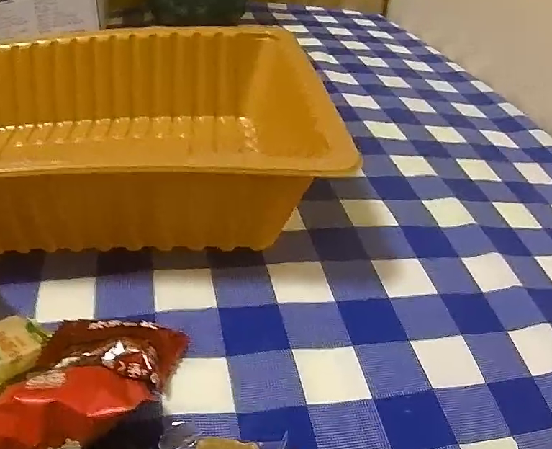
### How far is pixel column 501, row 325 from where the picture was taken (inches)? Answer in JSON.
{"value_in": 9.7}

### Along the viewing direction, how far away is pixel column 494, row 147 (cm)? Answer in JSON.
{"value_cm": 42.1}

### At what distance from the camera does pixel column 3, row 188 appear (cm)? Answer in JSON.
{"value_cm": 21.6}

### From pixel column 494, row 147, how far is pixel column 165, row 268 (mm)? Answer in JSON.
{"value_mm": 301}

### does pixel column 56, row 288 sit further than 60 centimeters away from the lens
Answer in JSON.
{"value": false}

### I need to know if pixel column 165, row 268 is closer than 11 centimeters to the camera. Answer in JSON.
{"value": false}

